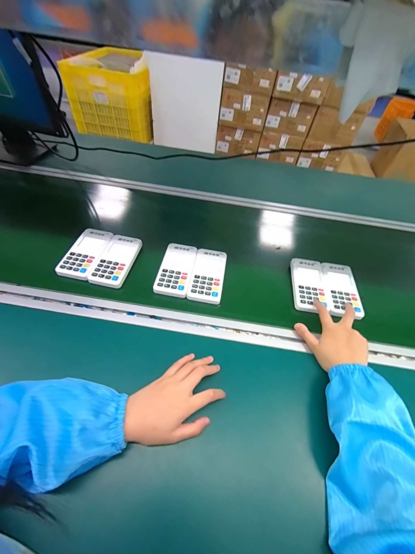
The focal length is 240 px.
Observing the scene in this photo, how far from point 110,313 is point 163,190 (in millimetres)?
469

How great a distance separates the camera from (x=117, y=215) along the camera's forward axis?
0.826 m

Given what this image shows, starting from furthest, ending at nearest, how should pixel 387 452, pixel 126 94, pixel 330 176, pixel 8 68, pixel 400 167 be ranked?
pixel 400 167 → pixel 126 94 → pixel 330 176 → pixel 8 68 → pixel 387 452

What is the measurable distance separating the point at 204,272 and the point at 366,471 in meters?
0.389

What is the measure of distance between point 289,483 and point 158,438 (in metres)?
0.192

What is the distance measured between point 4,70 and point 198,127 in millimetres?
1117

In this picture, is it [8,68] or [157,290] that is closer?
[157,290]

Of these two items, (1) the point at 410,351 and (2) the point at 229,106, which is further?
(2) the point at 229,106

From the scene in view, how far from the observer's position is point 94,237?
0.548 m

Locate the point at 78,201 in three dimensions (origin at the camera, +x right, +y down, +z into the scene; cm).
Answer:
(-42.1, -24.8, 78.0)

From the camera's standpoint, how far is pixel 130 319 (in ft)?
1.516

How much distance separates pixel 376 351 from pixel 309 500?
283mm

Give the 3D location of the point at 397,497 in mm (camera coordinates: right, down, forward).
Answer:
(215, 250, 270)

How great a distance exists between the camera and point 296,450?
1.144ft

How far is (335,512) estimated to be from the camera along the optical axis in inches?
11.64

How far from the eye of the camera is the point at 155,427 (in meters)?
0.312

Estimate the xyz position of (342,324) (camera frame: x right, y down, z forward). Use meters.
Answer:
(0.244, 0.085, 0.430)

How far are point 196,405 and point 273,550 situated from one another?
0.183 metres

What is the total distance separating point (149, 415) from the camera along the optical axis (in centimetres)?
31.6

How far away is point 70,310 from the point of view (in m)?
0.451

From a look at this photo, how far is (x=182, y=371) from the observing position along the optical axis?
36.6 centimetres

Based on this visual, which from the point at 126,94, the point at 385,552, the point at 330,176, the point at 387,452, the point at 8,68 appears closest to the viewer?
the point at 385,552

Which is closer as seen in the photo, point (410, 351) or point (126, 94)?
point (410, 351)
